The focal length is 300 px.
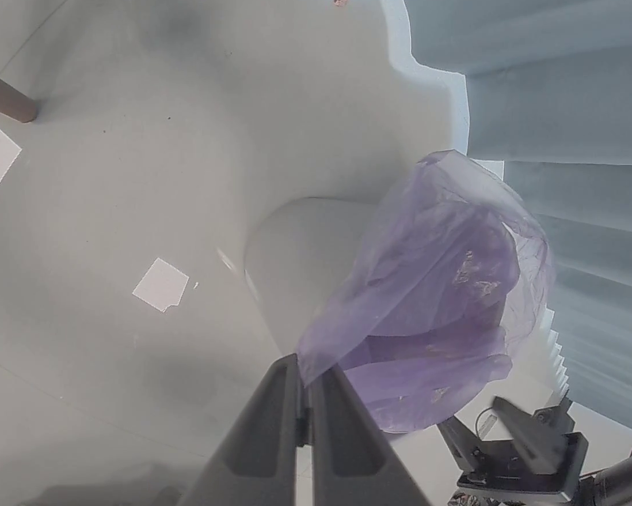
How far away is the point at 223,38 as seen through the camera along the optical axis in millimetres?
294

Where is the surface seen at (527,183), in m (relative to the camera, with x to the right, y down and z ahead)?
(0.435, -0.127, 0.526)

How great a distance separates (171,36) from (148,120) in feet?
0.350

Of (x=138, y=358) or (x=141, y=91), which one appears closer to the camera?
(x=141, y=91)

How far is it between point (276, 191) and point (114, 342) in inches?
11.68

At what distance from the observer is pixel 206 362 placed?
16.00 inches

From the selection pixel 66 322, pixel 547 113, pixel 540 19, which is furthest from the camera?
pixel 547 113

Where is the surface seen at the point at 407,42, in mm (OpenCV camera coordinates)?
(159, -343, 407)

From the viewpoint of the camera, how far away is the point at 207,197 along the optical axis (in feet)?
1.143

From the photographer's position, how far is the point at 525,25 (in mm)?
238

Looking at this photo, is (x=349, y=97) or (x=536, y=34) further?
(x=349, y=97)

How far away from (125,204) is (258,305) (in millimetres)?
223

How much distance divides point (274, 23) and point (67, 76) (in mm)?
268

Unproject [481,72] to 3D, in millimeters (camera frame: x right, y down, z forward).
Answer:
(300, -306, 428)

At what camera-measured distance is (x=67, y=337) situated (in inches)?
12.05

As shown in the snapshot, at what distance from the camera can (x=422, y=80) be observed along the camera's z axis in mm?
444

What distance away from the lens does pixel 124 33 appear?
24.2cm

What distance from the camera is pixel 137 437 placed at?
0.383 m

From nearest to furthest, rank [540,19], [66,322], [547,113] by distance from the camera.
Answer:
1. [540,19]
2. [66,322]
3. [547,113]

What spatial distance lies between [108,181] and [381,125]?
393 millimetres

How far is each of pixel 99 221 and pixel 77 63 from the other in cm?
18.6

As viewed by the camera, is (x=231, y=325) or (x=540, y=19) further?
(x=231, y=325)

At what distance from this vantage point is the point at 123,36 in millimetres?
242
